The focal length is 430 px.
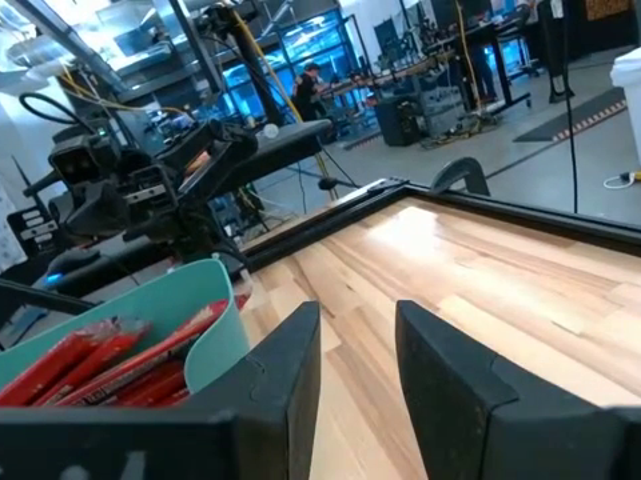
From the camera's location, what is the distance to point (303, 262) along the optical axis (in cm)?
66.1

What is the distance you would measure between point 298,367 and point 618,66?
2221 mm

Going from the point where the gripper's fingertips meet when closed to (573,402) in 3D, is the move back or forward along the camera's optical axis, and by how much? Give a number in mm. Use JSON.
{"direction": "back", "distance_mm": 49}

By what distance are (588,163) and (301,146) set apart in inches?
79.38

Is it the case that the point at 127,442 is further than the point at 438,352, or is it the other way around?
the point at 438,352

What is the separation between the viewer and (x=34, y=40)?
3.628 m

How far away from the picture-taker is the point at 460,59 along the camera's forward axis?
3581mm

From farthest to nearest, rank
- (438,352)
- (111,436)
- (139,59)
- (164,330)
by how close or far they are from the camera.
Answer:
(139,59) > (164,330) > (438,352) > (111,436)

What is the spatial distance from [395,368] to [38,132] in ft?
13.993

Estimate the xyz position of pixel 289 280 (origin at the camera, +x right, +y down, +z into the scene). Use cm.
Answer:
(-4.4, 5.8, 61.7)

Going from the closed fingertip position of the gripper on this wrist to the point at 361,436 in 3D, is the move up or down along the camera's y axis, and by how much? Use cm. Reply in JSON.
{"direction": "down", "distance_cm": 12.1}

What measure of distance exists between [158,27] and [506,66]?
130.81 inches

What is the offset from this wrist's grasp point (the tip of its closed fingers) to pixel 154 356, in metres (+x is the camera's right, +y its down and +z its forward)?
(-0.133, 0.067, 0.208)

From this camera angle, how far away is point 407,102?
380.2 centimetres

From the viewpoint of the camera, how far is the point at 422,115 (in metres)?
3.755

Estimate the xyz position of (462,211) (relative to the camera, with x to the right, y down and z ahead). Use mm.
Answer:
(200, -40, 606)

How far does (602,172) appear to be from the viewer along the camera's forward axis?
2157 mm

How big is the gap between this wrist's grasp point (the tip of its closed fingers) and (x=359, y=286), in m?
0.415

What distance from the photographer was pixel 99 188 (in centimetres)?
49.3

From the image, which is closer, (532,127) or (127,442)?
(127,442)

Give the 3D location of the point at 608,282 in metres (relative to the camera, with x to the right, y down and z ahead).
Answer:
(0.240, 0.035, 0.356)

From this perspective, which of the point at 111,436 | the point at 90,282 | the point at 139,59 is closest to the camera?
the point at 111,436

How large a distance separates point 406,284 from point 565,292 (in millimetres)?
163

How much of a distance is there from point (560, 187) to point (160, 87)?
149.99 inches

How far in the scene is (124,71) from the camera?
427.6 cm

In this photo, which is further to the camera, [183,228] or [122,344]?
[183,228]

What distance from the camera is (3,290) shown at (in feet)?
2.120
